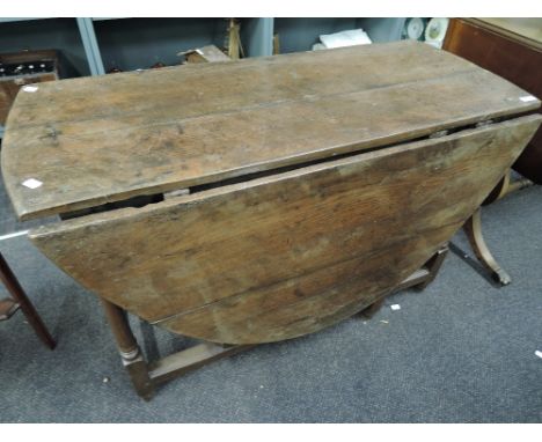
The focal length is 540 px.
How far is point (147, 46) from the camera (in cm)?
241.7
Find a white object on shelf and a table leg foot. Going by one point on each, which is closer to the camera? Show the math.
White object on shelf: pixel (345, 38), depth ≈ 254.2 cm
Table leg foot: pixel (129, 350), depth ≈ 143.6 cm
Depths: 143.6 < 254.2
Closer to the camera: table leg foot
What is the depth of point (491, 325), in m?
1.78
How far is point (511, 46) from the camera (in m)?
1.90
